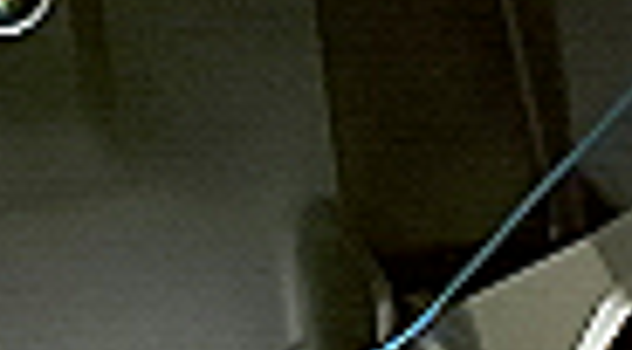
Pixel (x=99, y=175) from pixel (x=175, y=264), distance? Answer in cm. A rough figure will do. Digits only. 6
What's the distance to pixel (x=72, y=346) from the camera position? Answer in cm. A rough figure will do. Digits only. 31
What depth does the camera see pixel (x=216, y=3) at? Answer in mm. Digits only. 355
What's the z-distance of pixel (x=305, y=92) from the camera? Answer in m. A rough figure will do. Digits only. 0.37
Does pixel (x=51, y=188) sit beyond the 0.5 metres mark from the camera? nope
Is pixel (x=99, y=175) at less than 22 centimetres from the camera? nope
